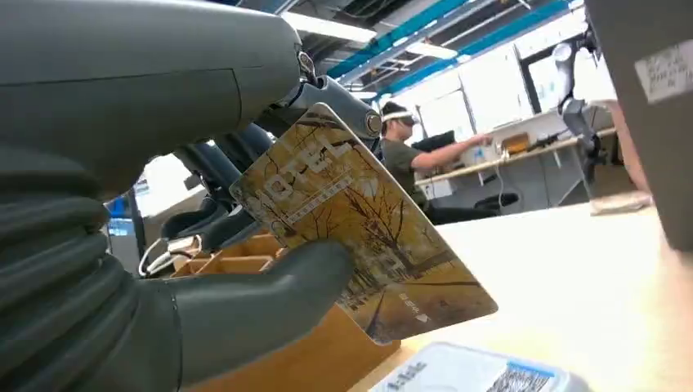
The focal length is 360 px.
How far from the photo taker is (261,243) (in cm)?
27.9

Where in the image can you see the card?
(364, 245)

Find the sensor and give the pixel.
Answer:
(467, 371)
